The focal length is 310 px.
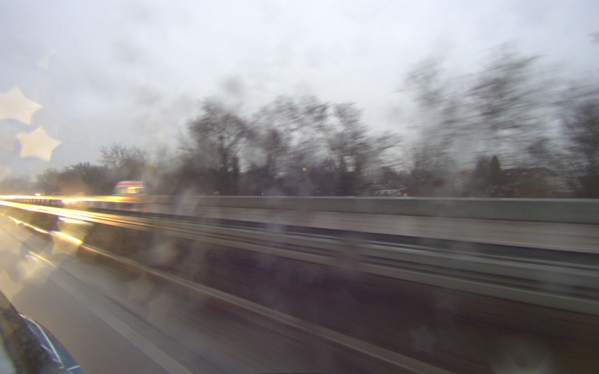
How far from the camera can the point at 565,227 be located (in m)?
2.46

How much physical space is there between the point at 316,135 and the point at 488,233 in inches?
993

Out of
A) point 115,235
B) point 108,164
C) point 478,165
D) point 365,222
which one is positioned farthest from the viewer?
point 108,164

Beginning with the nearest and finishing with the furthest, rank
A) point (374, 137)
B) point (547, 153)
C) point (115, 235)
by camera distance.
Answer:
point (115, 235) < point (547, 153) < point (374, 137)

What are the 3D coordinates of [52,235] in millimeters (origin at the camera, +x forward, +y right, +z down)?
(10321, -8046, 1595)

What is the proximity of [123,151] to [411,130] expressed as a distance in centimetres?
5508

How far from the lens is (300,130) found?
2932cm

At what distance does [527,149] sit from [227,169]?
29498 mm

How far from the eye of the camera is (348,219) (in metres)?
3.77

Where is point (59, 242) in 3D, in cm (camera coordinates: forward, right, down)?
(924, -699, 163)

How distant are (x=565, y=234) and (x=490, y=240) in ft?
2.30

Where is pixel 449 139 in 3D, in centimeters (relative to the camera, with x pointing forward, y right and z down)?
(1922, 957, -278)

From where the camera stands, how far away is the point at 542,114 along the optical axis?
15.4 m

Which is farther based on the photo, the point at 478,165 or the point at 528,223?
the point at 478,165

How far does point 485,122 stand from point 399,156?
548 cm

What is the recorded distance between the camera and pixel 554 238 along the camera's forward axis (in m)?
2.83

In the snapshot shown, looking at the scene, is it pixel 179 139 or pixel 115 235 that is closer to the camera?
pixel 115 235

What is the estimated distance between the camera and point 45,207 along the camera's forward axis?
1735cm

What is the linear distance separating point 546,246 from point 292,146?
82.9 ft

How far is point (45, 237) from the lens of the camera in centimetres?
1064

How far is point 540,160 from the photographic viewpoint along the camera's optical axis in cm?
1567

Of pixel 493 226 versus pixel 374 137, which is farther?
pixel 374 137

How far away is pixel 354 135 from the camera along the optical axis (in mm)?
26285
